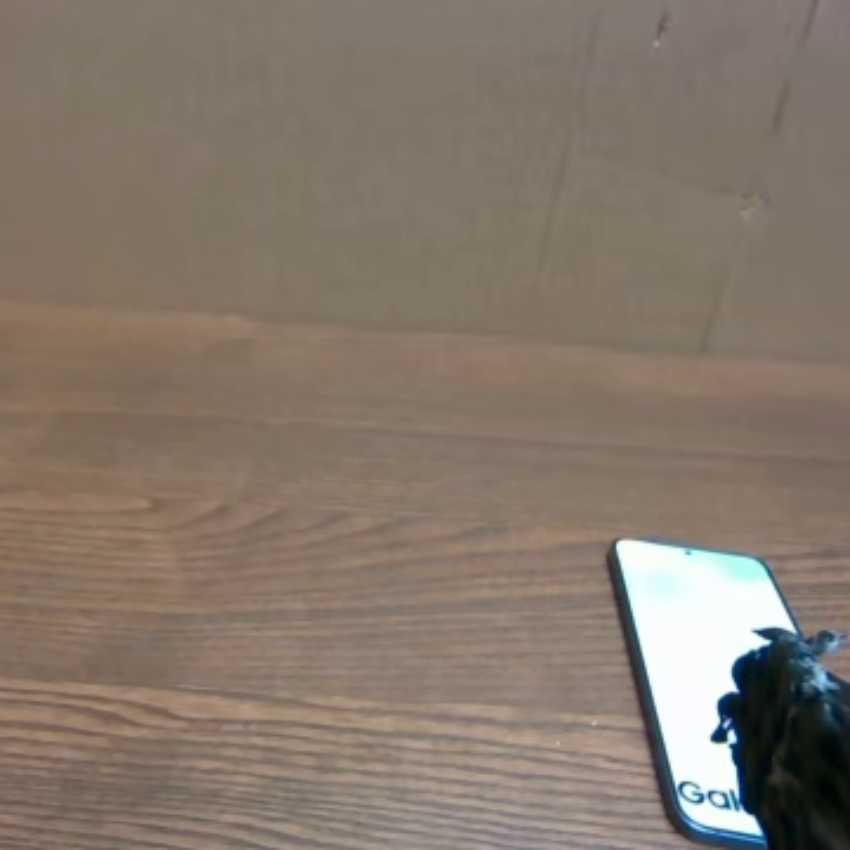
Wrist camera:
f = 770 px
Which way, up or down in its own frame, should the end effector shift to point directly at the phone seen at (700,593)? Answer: down
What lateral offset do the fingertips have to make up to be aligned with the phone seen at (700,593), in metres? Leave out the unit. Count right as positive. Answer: 0.177
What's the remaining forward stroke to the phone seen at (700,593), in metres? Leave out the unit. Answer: 0.215
